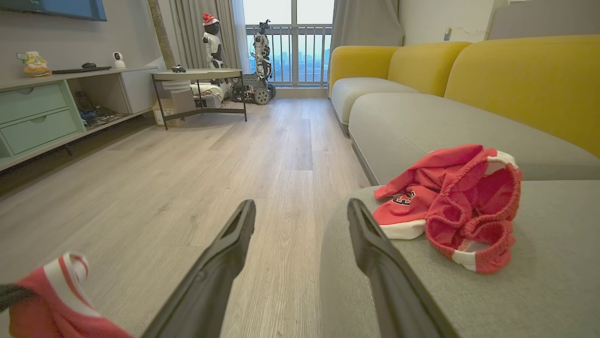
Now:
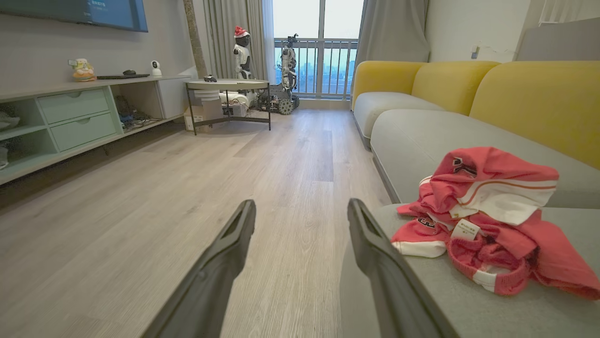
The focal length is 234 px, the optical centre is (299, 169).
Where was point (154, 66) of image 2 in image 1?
[117, 58]
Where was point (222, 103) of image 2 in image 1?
[194, 95]
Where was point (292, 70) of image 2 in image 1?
[266, 58]
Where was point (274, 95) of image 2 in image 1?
[249, 85]
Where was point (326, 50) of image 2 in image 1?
[300, 37]
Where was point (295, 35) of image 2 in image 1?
[267, 21]
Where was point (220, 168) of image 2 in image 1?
[194, 162]
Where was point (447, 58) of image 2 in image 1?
[420, 42]
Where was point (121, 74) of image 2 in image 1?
[79, 67]
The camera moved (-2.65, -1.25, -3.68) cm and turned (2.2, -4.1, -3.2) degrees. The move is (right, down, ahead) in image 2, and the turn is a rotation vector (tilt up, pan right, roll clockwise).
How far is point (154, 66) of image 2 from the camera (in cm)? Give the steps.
In image 1: (117, 58)
Lens distortion: small
With the camera's turn undone = (117, 58) rotated by (-2.2, 4.1, 3.2) degrees = (151, 65)
Disparity in x = 151 − 154 = -3 px, too small to triangulate
Estimated depth ≈ 223.2 cm
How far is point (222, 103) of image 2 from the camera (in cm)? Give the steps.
In image 1: (194, 95)
Lens distortion: small
With the camera's turn undone = (194, 95) rotated by (-2.2, 4.1, 3.2) degrees = (218, 102)
Disparity in x = 218 − 222 = -4 px, too small to triangulate
Estimated depth ≈ 256.4 cm
